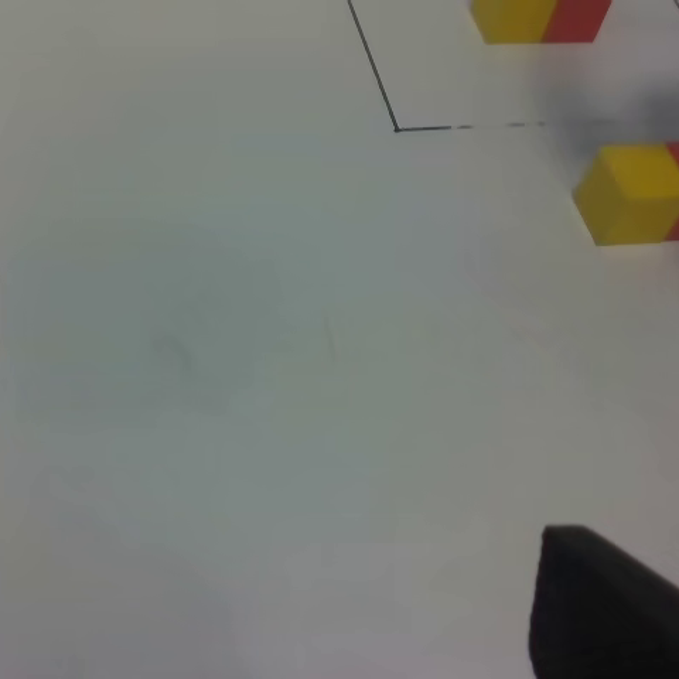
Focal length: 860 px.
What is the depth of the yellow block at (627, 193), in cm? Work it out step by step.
Real span: about 5.4 cm
Endpoints: (626, 144), (630, 243)
Span in pixels = sqrt((630 - 626)^2 + (243 - 144)^2) = 99 px
Distance = focal length * real span / span in pixels = 860 * 5.4 / 99 = 46.9 cm
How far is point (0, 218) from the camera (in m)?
0.485
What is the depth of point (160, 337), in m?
0.442
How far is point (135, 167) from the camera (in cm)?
51.1
